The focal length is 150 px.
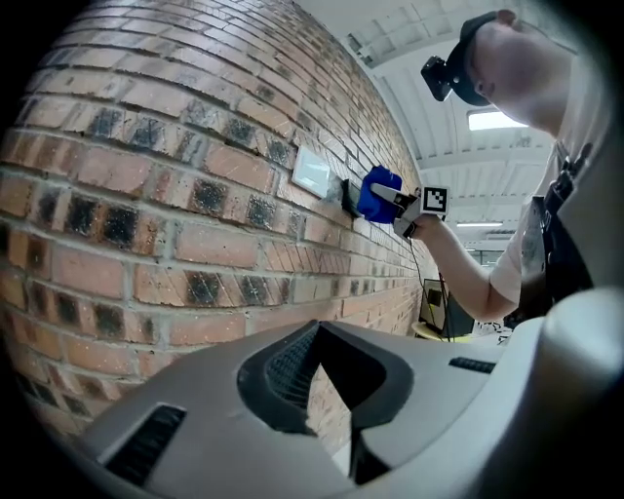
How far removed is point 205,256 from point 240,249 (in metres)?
0.050

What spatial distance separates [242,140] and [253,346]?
270mm

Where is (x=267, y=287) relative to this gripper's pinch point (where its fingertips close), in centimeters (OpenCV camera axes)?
(-8.5, 1.3, 12.4)

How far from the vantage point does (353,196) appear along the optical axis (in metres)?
0.388

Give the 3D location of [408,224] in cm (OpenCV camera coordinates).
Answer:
(22.5, -5.7, 31.6)

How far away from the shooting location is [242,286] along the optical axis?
204mm

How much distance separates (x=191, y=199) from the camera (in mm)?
153

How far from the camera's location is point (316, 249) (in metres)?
0.310

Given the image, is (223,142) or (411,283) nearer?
(223,142)

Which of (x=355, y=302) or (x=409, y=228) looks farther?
(x=355, y=302)

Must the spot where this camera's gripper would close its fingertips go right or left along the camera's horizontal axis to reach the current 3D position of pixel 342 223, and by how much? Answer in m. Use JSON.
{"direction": "right", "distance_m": 0.066}

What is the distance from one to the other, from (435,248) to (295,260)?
328 mm

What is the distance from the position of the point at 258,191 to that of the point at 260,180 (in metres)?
0.019

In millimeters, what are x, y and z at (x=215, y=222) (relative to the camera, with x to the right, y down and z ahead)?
(-133, -35, 177)

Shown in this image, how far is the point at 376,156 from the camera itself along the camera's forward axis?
0.554m

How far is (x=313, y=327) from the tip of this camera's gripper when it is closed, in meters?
0.017

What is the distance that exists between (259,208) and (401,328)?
132.0 cm

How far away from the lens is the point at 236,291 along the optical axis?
0.650 ft

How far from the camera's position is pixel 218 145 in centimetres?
16.8

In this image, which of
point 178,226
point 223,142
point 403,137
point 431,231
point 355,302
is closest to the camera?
point 178,226

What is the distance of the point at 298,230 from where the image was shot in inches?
10.89

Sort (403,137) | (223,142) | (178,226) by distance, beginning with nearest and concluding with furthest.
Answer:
(178,226), (223,142), (403,137)

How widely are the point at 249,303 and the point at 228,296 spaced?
3.5 cm

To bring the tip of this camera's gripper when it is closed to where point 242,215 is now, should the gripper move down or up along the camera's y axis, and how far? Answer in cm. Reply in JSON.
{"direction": "up", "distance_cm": 10.1}

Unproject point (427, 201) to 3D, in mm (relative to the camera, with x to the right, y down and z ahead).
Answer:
(246, -102, 265)

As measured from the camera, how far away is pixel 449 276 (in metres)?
0.279

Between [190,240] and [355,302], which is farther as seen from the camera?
[355,302]
